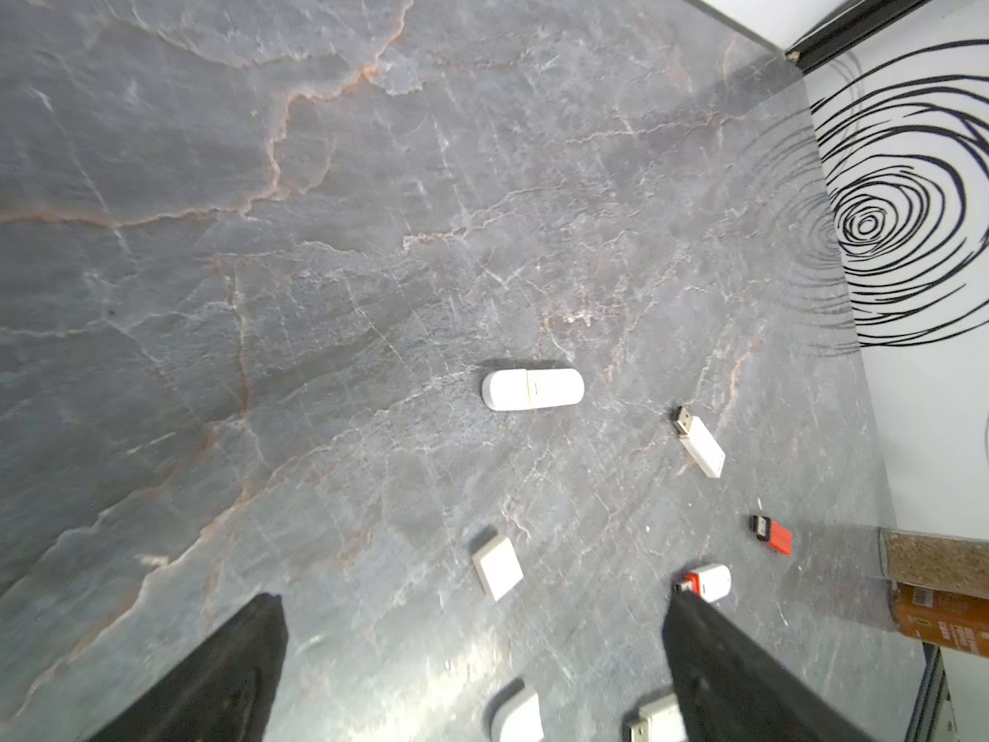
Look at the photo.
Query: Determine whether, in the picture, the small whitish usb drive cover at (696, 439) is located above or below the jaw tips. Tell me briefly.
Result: The small whitish usb drive cover at (696, 439) appears above the jaw tips in the picture.
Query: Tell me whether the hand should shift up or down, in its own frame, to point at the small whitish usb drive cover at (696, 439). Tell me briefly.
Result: Move down.
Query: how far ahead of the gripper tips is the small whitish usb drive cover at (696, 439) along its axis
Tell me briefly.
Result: 157 mm or so.
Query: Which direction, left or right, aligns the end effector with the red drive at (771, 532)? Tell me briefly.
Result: Right, as far as I can tell.
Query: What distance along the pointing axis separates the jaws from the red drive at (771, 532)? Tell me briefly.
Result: It's 162 mm.
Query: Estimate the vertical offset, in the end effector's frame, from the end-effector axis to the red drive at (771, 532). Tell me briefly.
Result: The gripper should go 147 mm down.
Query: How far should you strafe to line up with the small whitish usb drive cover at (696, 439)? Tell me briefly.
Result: That's 143 mm right.
